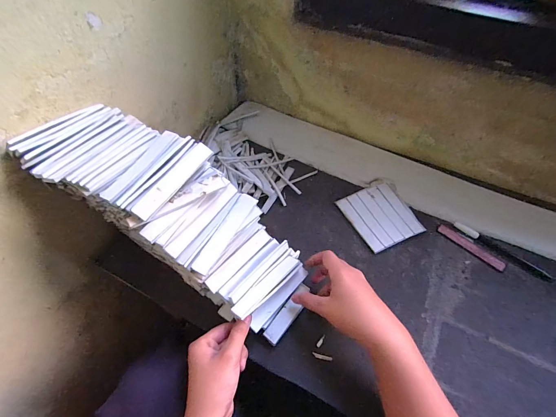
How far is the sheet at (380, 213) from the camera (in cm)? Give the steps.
Edges: (335, 202), (425, 230)
Real size ≈ 16.1 cm
Size in pixels = √((425 − 335)² + (230 − 202)²) = 94 px
Focal length ≈ 290 px
Depth = focal length × real size / size in pixels = 290 × 16.1 / 94 = 49.7 cm
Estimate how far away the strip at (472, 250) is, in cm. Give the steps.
Edges: (439, 225), (504, 269)
Real size ≈ 12.6 cm
Size in pixels = √((504 − 439)² + (269 − 225)²) = 78 px
Depth = focal length × real size / size in pixels = 290 × 12.6 / 78 = 46.8 cm
